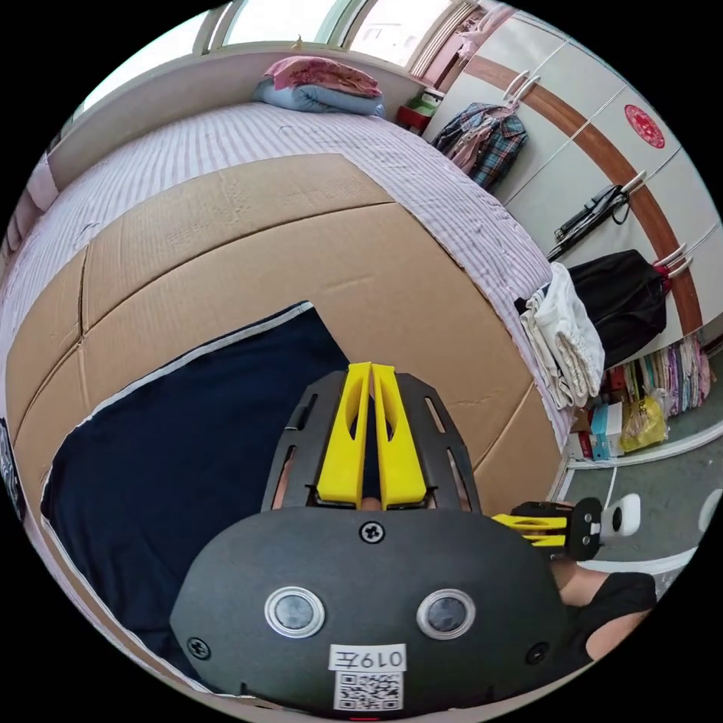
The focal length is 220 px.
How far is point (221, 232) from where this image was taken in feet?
1.332

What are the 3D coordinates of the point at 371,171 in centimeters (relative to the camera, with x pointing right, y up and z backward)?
(3.9, 78.2, -68.5)

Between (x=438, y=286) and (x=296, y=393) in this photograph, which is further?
(x=438, y=286)

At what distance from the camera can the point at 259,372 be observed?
33.7 cm

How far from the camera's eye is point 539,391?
1.840 feet

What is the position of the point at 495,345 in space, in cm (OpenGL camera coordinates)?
(37.7, 4.6, -53.7)

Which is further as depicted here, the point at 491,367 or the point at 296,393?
the point at 491,367

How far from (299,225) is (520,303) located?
0.798m

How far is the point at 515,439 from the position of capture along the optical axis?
466 millimetres

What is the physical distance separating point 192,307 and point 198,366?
0.130 meters

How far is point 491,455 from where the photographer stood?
42.7 cm

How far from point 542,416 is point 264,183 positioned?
1.153 metres

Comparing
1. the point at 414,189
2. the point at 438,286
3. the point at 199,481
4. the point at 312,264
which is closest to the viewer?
the point at 199,481

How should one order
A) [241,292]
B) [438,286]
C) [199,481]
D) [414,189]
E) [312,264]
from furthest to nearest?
[414,189], [438,286], [312,264], [241,292], [199,481]

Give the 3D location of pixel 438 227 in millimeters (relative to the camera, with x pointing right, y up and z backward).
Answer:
(289, 510, -696)

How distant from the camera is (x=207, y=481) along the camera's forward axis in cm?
25.6

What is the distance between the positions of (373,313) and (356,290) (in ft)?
0.217

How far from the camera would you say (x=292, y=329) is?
38.0 cm

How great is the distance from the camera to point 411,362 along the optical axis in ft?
1.427

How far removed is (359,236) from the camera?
0.514 metres

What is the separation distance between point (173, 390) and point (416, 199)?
1011 mm

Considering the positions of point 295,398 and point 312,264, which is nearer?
point 295,398

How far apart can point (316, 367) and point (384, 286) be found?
0.249 metres
